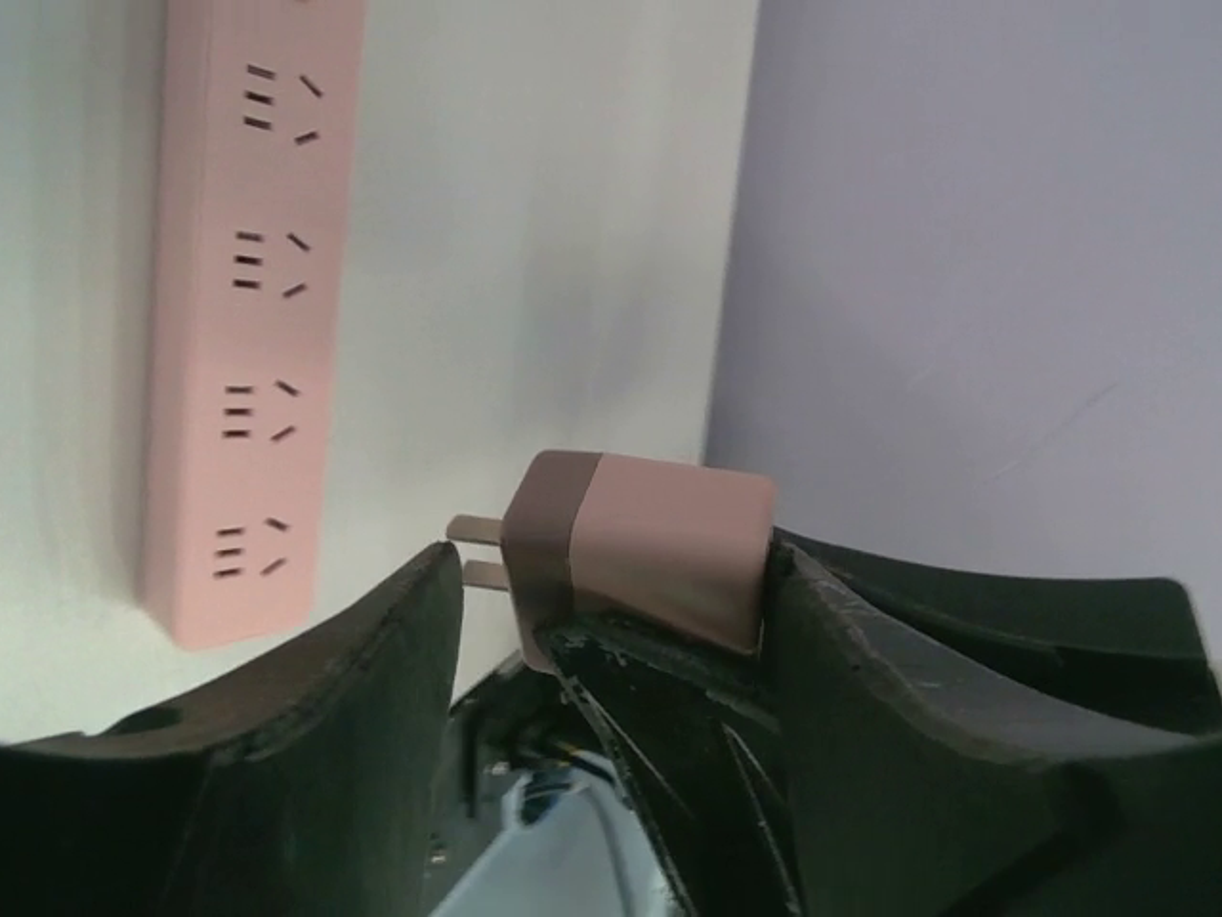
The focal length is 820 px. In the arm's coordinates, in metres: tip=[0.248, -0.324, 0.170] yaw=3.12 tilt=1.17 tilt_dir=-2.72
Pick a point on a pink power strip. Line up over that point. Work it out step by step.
Pink power strip: at (262, 56)
Going straight down, the gripper lands at: (46, 410)
Error right in the image: about 0.063 m
Error up in the image: about 0.080 m
Image right, in the arm's axes = (cos(yaw), sin(yaw)) = (cos(3.12), sin(3.12)) = (-1.000, 0.022)
Image up, in the arm's axes = (-sin(yaw), cos(yaw)) = (-0.022, -1.000)
Move = error right * image right + error up * image up = 0.063 * (-1.000, 0.022) + 0.080 * (-0.022, -1.000) = (-0.065, -0.079) m
New position = tip + move = (0.248, -0.324) + (-0.065, -0.079) = (0.183, -0.403) m
Length of the move = sqrt((-0.065)^2 + (-0.079)^2) = 0.102 m
Lined up already (within 0.02 m)? 0.102 >= 0.02, so no
